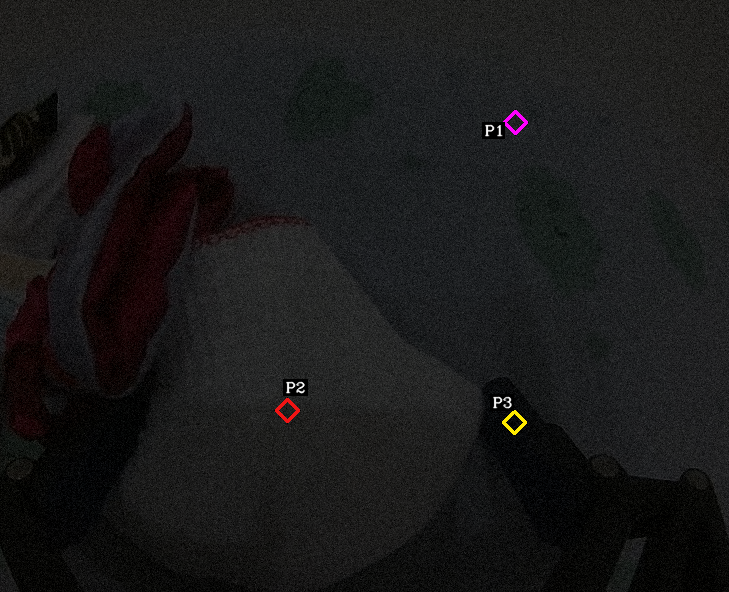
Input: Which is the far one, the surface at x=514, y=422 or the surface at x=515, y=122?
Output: surface at x=515, y=122
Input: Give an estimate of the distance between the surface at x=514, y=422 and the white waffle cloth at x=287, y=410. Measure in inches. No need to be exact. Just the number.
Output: 2
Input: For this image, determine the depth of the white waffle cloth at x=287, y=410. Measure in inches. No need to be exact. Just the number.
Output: 4
